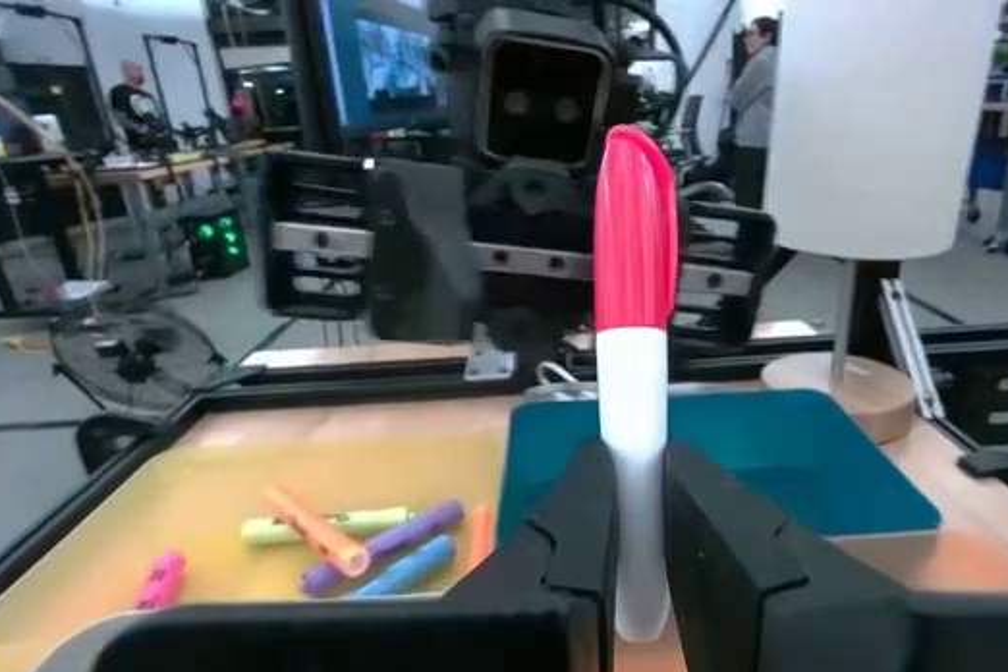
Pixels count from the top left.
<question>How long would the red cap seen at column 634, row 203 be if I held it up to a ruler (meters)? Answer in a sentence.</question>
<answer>The estimate for the length of the red cap seen at column 634, row 203 is 0.034 meters.</answer>
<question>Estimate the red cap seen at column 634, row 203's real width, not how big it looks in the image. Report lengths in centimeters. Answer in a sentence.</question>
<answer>Measured across, the red cap seen at column 634, row 203 comes to 1.4 centimeters.</answer>
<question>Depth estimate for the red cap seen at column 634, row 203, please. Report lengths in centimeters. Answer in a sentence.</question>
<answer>In this image, the depth of the red cap seen at column 634, row 203 is roughly 10.0 centimeters.</answer>
